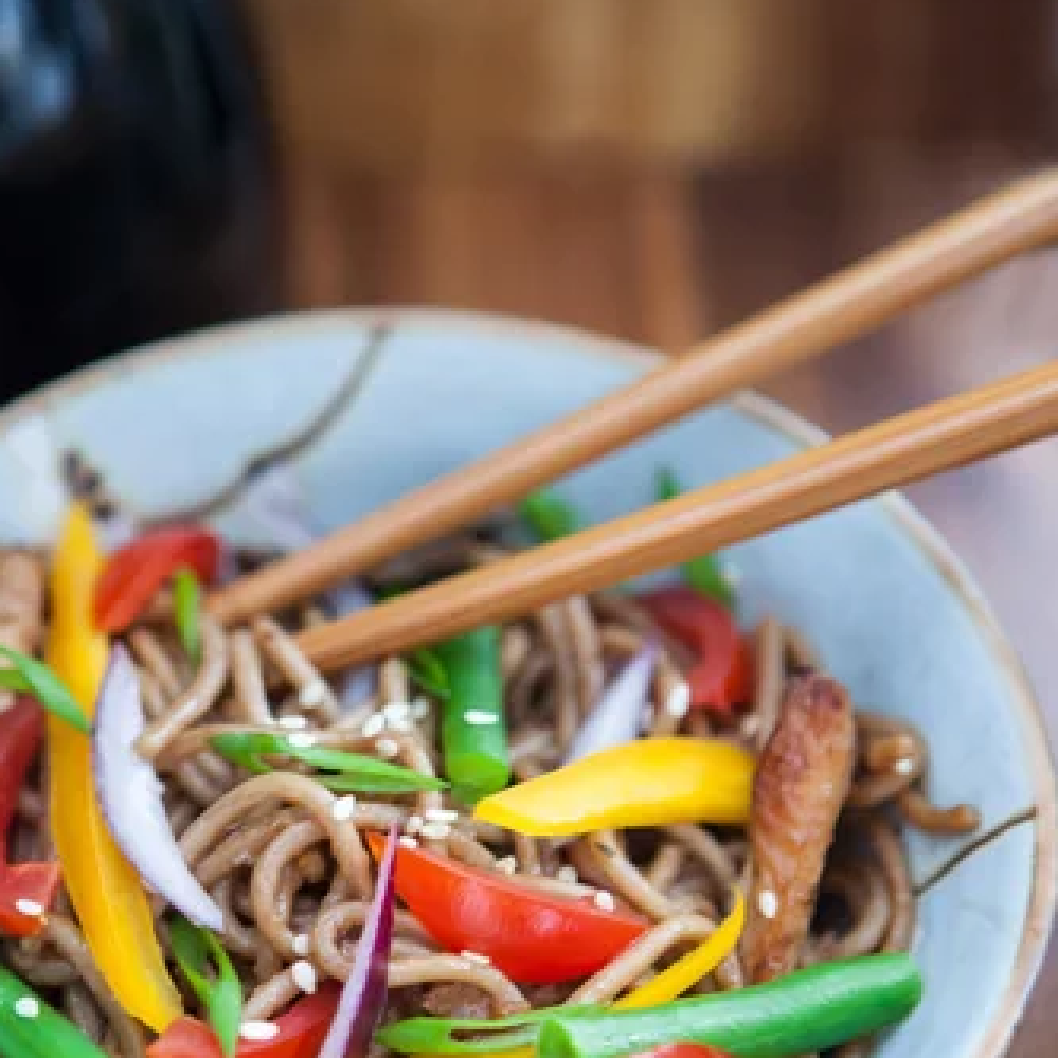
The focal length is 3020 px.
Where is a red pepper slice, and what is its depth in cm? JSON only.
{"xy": [509, 919], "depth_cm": 37.1}
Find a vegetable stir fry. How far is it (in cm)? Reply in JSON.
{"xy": [392, 929], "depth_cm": 37.1}
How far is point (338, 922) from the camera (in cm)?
37.6
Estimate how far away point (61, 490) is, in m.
0.431
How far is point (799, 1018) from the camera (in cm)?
36.6
